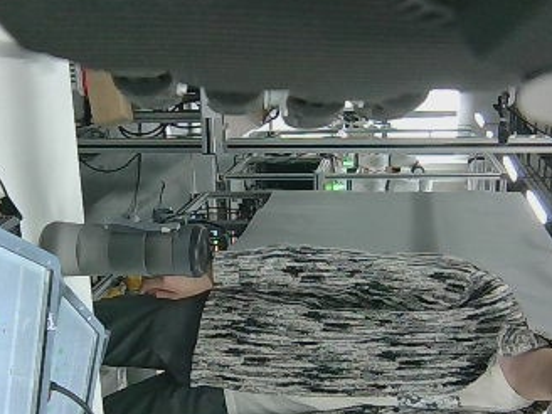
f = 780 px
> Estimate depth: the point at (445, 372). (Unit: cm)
143.4 cm
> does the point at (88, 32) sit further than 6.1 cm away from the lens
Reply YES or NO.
YES
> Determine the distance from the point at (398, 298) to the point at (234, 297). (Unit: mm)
318 mm
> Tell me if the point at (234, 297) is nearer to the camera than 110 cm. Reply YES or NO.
NO
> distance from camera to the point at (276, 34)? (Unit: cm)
9.1 cm
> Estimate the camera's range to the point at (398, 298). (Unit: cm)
149.7 cm
